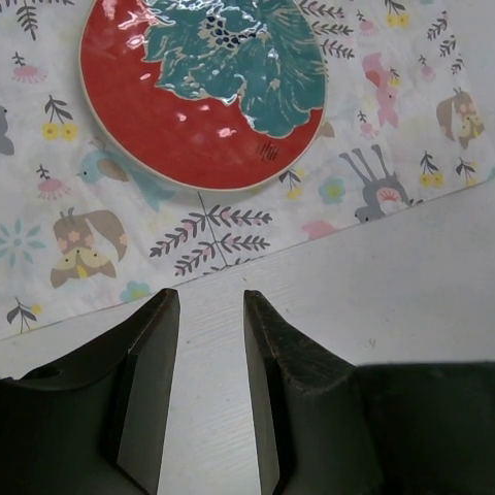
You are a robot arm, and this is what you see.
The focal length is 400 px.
Query: How far do the fingertips need to slide left or right to match up with the round plate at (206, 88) (centimeters)?
Result: 0.9 centimetres left
Query: How far ahead of the fingertips is the round plate, measured along the gripper's pointing direction (centimeters)?
Result: 25.6 centimetres
